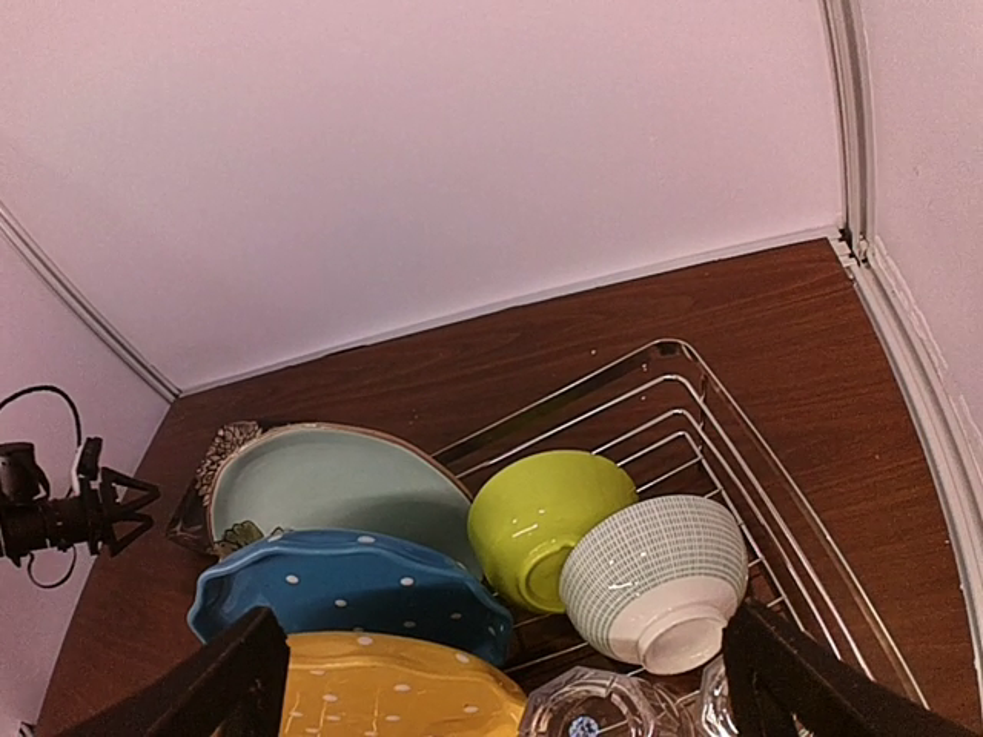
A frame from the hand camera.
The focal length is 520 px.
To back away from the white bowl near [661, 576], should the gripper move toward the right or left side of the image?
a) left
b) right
a
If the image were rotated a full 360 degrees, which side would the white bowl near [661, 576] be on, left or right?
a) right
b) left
a
